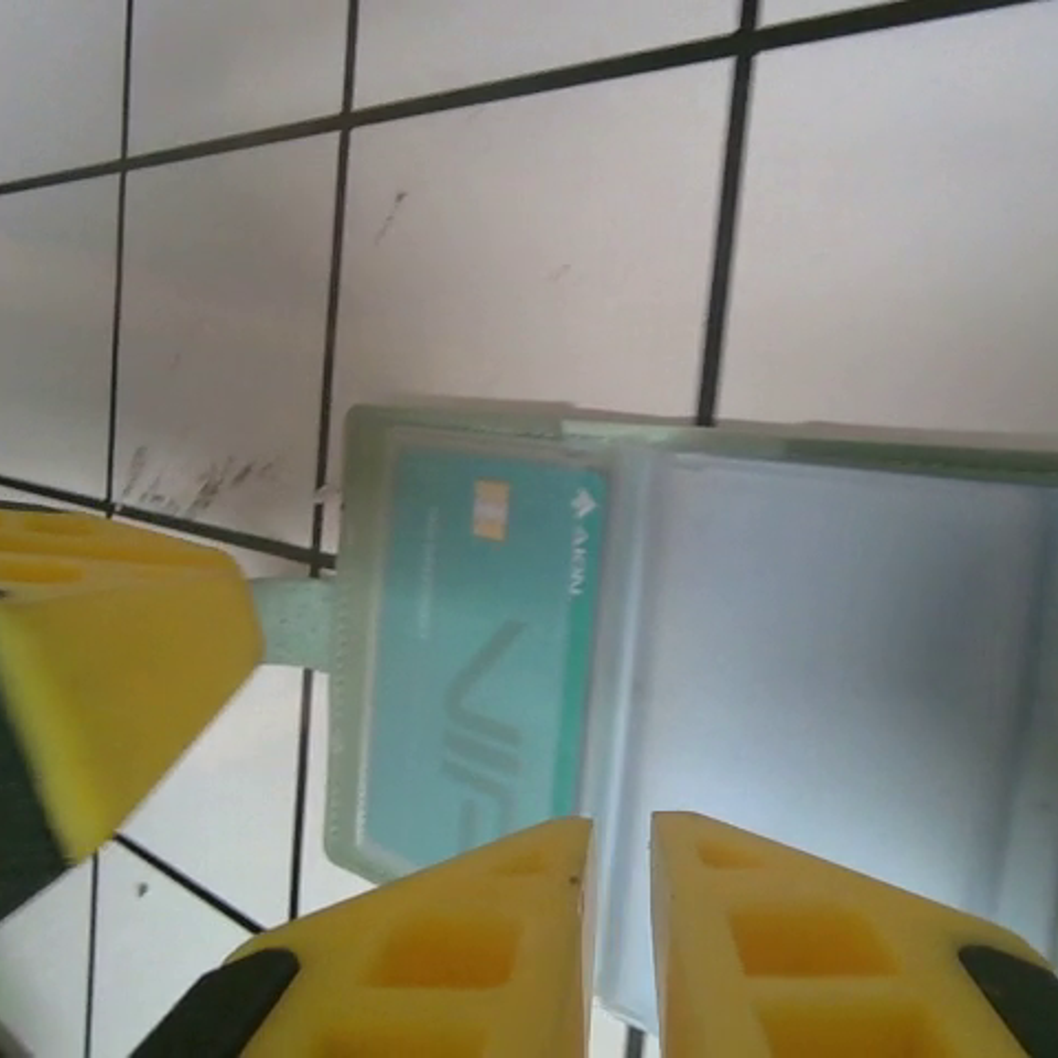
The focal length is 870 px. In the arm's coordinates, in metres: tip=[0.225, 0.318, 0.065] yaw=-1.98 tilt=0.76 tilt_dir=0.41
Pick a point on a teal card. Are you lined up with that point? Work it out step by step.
Teal card: pixel (490, 563)
Spot straight below the gripper: (809, 765)
Gap right in the picture: about -0.064 m
Gap up in the picture: about 0.032 m
Picture right, in the arm's axes = (cos(yaw), sin(yaw)) = (cos(-1.98), sin(-1.98)) = (-0.398, -0.917)
Picture up, in the arm's axes = (-sin(yaw), cos(yaw)) = (0.917, -0.398)
Move = gap right * picture right + gap up * picture up = -0.064 * (-0.398, -0.917) + 0.032 * (0.917, -0.398) = (0.055, 0.046) m
Goal = tip + move = (0.225, 0.318) + (0.055, 0.046) = (0.280, 0.364) m
Length of the move = sqrt(0.055^2 + 0.046^2) = 0.072 m
Lined up (within 0.02 m)? 0.072 >= 0.02, so no
